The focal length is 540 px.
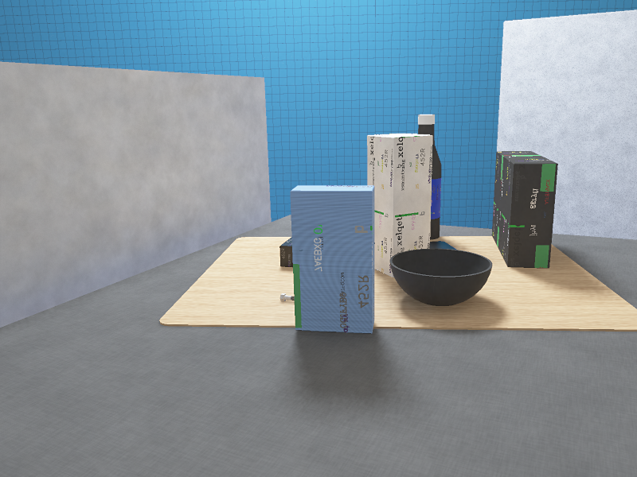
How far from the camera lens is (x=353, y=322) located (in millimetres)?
613

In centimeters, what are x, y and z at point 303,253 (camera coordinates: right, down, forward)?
(-1.6, 1.6, 60.3)

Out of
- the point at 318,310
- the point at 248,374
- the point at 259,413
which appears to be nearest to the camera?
the point at 259,413

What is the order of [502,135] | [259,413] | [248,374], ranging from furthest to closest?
[502,135]
[248,374]
[259,413]

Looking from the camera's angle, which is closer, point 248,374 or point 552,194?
point 248,374

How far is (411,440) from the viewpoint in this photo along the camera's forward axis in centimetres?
42.2

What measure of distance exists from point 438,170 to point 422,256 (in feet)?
0.939

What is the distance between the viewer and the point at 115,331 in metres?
0.643

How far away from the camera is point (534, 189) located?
808 millimetres

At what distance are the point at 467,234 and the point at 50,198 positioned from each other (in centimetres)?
74.4

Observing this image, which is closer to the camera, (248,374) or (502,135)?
(248,374)

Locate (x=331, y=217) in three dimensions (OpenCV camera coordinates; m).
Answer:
(0.014, -0.023, 0.588)

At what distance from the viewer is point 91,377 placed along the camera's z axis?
1.757 ft

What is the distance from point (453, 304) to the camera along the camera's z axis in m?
0.689

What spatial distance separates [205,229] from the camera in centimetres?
111.9

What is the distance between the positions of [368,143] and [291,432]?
0.496m

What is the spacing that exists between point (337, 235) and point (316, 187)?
0.202 feet

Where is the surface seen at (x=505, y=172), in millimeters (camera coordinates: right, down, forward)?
(307, -109, 888)

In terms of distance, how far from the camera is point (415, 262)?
0.762 meters

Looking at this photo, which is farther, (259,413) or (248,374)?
(248,374)

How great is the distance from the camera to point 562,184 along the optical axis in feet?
8.386

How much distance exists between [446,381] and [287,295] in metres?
0.290

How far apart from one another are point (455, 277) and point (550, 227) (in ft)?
0.864
